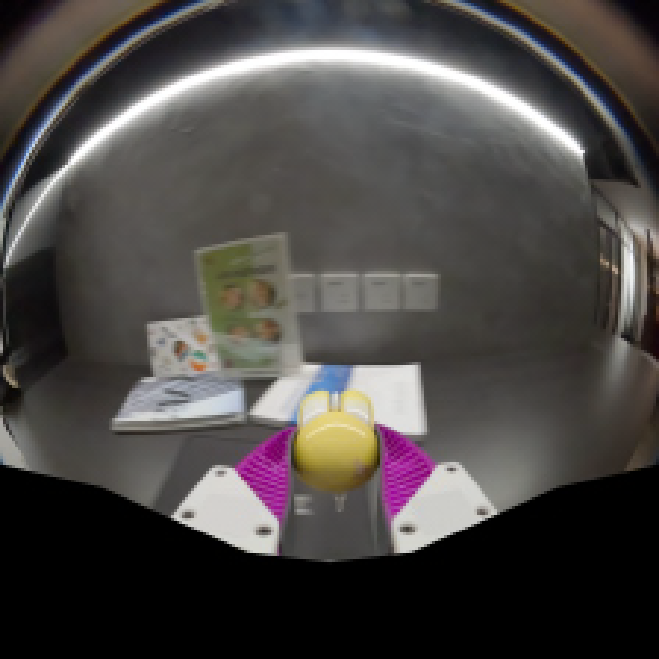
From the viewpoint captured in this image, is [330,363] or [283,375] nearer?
[283,375]

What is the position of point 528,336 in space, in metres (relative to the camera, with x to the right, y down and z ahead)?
(0.643, 0.026, 0.649)

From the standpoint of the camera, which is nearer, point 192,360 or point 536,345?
point 192,360

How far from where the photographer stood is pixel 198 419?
0.408 m

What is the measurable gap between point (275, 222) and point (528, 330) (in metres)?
0.811

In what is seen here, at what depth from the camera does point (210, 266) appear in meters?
0.509

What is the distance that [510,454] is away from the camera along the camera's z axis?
30.2cm

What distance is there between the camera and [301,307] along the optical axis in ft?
2.015

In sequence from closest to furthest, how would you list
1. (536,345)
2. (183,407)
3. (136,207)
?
(183,407)
(136,207)
(536,345)

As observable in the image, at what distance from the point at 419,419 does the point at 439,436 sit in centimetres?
5.0

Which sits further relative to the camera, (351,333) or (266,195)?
(351,333)

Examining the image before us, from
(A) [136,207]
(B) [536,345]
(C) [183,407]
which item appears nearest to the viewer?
(C) [183,407]

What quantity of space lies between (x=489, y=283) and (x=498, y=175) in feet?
1.092

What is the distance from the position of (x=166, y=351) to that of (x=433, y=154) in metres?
0.871

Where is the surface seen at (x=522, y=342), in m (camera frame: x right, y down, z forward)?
(0.619, 0.045, 0.655)

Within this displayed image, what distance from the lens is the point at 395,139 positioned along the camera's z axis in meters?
0.494

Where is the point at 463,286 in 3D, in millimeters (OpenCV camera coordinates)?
(349, -110, 604)

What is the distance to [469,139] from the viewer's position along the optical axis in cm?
48.2

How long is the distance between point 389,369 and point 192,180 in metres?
0.684

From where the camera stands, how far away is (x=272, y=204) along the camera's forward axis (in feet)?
1.786

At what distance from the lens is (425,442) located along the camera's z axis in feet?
1.221

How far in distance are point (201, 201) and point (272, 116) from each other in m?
0.289

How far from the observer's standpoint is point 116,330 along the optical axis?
622 mm
